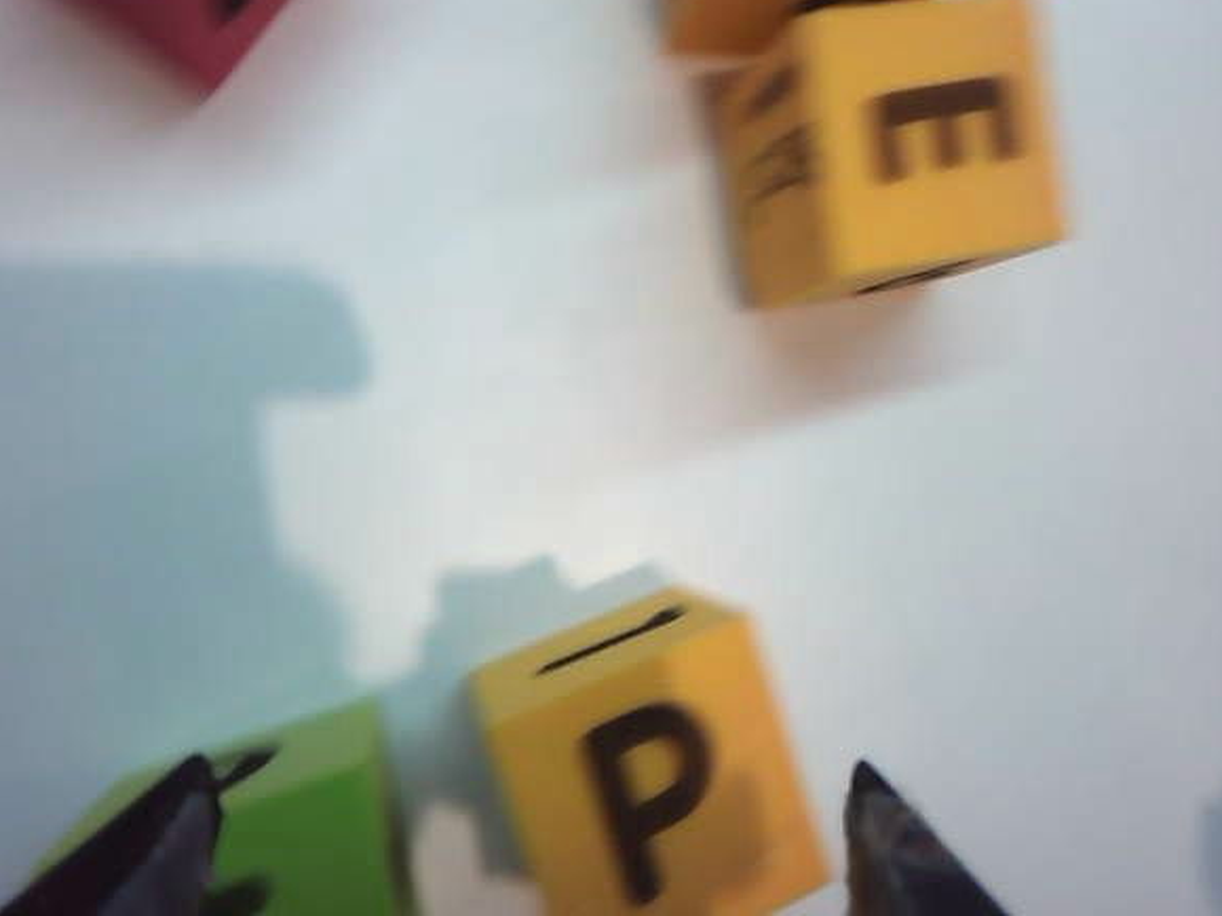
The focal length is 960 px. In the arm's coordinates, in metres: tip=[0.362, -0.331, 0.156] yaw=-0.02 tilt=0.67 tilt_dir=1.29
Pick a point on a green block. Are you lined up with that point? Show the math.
Green block: pixel (309, 819)
Going straight down, the gripper lands at: (472, 663)
Error right in the picture ≈ -0.027 m
Error up in the picture ≈ -0.020 m
Picture right, in the arm's axes = (cos(yaw), sin(yaw)) = (cos(-0.02), sin(-0.02)) = (1.000, -0.020)
Picture up, in the arm's axes = (-sin(yaw), cos(yaw)) = (0.020, 1.000)
Move = error right × picture right + error up × picture up = -0.027 × (1.000, -0.020) + (-0.020) × (0.020, 1.000) = (-0.027, -0.019) m
Target = tip + move = (0.362, -0.331) + (-0.027, -0.019) = (0.335, -0.350) m
Length of the move = √((-0.027)² + (-0.019)²) = 0.033 m
Lined up (within 0.02 m)? 0.033 ≥ 0.02, so no
